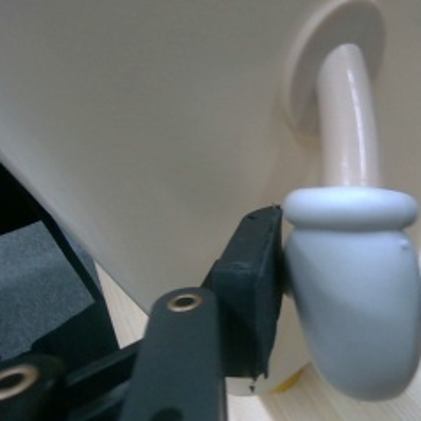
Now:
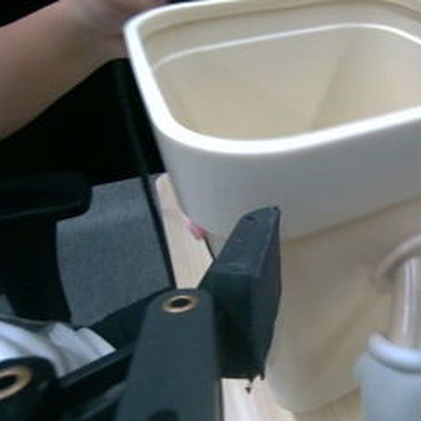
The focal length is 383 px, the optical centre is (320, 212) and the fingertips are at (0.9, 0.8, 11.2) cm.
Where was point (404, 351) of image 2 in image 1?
[360, 192]
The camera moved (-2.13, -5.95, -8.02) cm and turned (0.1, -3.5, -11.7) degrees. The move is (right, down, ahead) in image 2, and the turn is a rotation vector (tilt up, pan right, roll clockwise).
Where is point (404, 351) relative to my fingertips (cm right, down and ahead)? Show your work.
In image 1: (360, 192)
Lens distortion: small
Without the rotation = (360, 192) rotated by (-0.1, 3.5, 11.7) degrees = (387, 203)
Shift in y = 203 - 351 = -148 px
Pixels from centre = 203 - 212 = -9 px
Depth = (focal length * move down - pixels from centre * move ahead) / shift = (383 * (-5.95) - (-9) * (-8.02)) / (-148) = (-2278.85 - 72.18) / (-148) = -2351.03 / (-148) = 15.9 cm
Right of the camera = (x - centre x) * depth / focal length = (404 - 320) * 15.9 / 383 = 3.5 cm
Down from the camera = (y - centre y) * depth / focal length = (351 - 212) * 15.9 / 383 = 5.8 cm
Offset = (right, down, depth) - fingertips = (3.5, 5.8, 15.9) - (0.9, 0.8, 11.2) = (2.6, 5.0, 4.7) cm
Between the fingers? no
